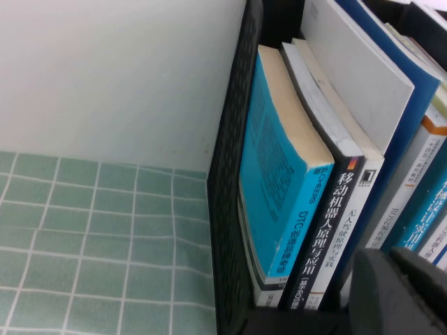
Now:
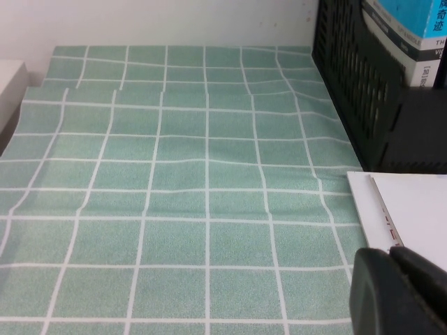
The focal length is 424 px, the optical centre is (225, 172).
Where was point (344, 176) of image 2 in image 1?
out of view
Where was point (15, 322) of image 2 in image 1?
out of view
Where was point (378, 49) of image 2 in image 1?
[241, 249]
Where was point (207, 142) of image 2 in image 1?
[71, 302]
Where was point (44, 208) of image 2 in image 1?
out of view
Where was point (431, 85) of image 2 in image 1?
[275, 306]
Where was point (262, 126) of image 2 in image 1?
[134, 281]
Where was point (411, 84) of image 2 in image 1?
[257, 304]
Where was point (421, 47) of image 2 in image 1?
[265, 282]
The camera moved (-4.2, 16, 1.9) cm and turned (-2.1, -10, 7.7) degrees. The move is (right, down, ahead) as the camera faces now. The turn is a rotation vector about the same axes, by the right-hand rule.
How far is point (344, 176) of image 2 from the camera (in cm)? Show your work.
Same point in image 1: out of view, so can't triangulate
Depth ≈ 40.2 cm
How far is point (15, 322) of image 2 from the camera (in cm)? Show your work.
Same point in image 1: out of view, so can't triangulate
Depth ≈ 27.1 cm
